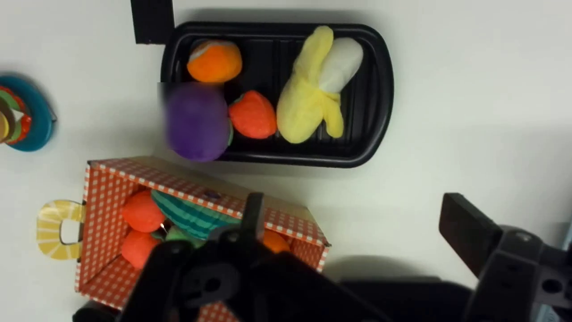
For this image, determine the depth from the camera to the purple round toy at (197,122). Around 13.2 inches.
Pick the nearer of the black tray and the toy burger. The black tray is closer.
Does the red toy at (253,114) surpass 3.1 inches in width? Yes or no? No
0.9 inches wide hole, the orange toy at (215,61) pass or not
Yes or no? No
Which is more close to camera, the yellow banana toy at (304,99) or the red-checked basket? The yellow banana toy is nearer the lens.
